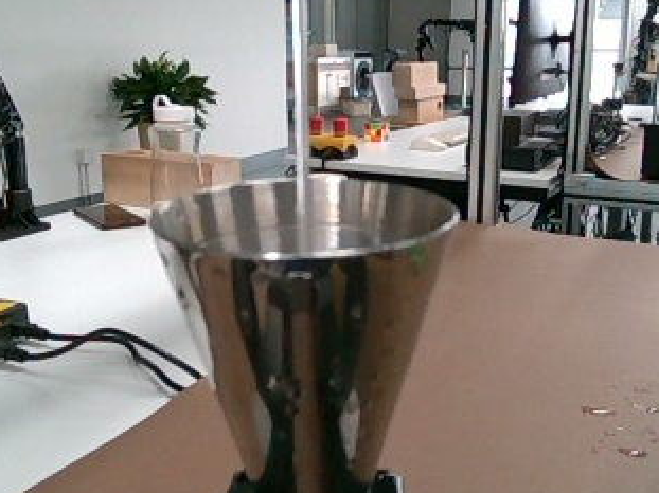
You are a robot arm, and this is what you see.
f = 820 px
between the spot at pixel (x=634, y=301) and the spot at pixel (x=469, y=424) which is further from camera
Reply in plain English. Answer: It would be the spot at pixel (x=634, y=301).
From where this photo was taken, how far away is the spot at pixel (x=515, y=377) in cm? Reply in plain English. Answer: The camera is 73.6 cm from the spot at pixel (x=515, y=377).
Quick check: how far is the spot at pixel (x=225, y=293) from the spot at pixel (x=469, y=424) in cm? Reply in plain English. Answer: 56.5 cm or so.
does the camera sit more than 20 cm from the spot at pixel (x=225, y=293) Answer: no
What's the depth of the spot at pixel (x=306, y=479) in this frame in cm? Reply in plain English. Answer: Somewhere near 13.0 cm.
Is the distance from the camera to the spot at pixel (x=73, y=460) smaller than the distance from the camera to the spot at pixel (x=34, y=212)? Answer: yes
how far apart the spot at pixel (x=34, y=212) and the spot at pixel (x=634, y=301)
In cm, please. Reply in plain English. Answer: Somewhere around 93.7 cm.
